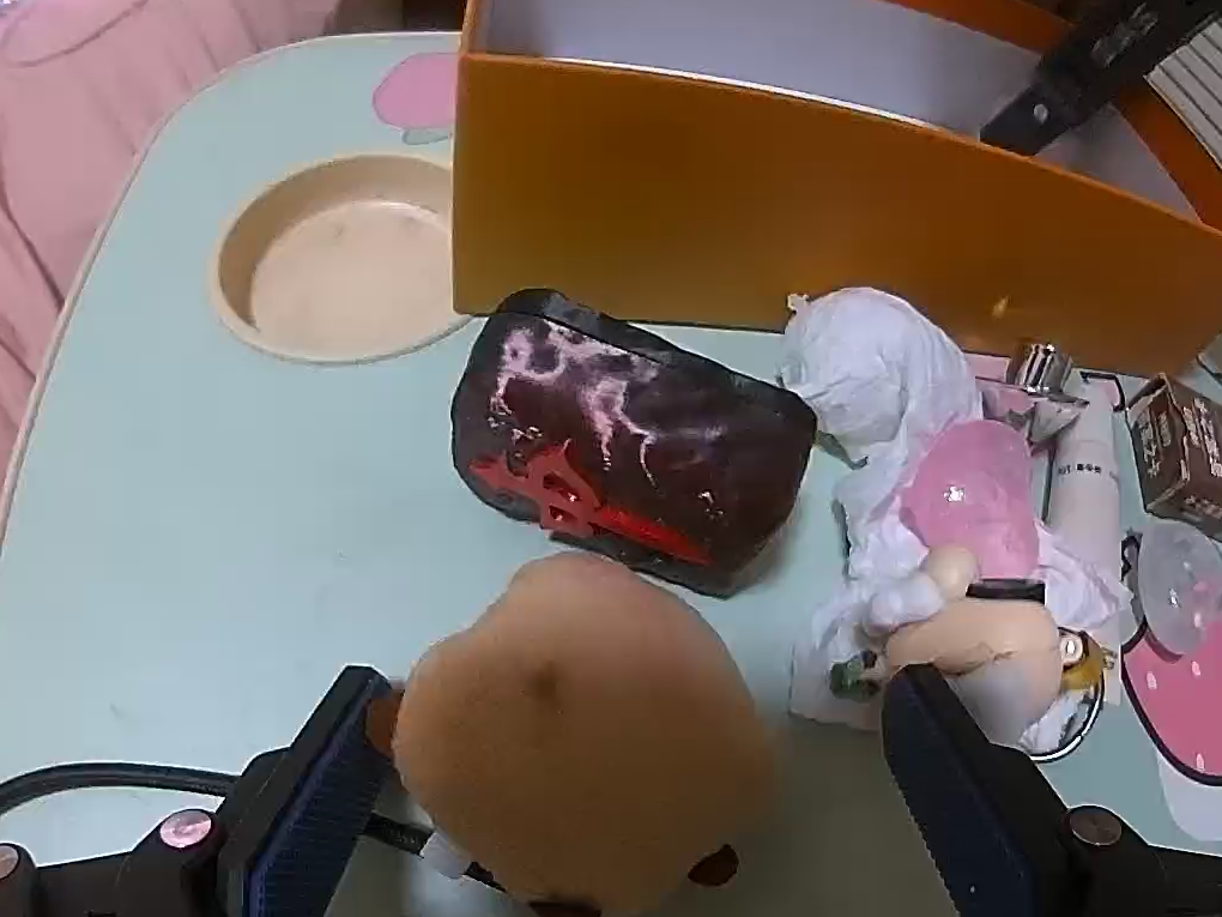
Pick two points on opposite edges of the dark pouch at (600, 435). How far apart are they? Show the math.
Actual size ≈ 5.6 cm
Endpoints: (461, 376), (789, 516)
Size in pixels = sqrt((789 - 461)^2 + (516 - 376)^2) = 357 px
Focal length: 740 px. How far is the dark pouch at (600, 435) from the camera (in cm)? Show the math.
Depth = focal length * actual size / size in pixels = 740 * 5.6 / 357 = 11.6 cm
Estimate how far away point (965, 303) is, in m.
0.162
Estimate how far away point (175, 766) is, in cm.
10.0
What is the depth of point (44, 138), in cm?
27.7
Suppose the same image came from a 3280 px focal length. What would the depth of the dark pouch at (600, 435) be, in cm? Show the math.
Depth = focal length * actual size / size in pixels = 3280 * 5.6 / 357 = 51.5 cm
